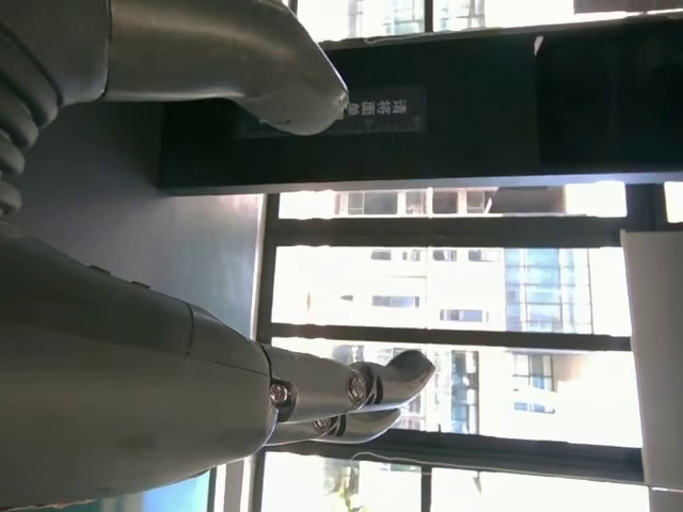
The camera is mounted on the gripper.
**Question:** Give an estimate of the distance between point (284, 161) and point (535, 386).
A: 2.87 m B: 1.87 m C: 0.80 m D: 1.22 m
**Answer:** B

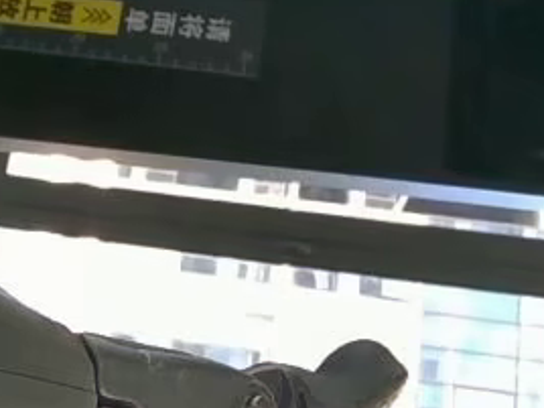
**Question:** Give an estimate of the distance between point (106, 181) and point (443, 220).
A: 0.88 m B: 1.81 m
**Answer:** A

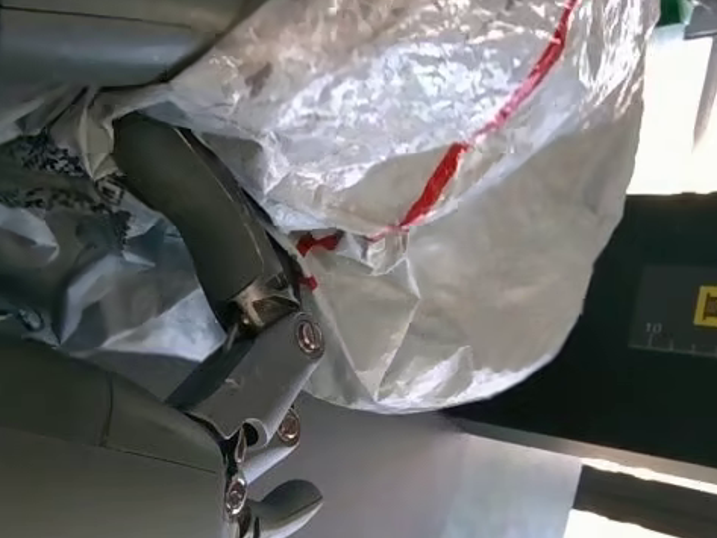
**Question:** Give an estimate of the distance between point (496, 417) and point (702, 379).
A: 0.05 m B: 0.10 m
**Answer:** B

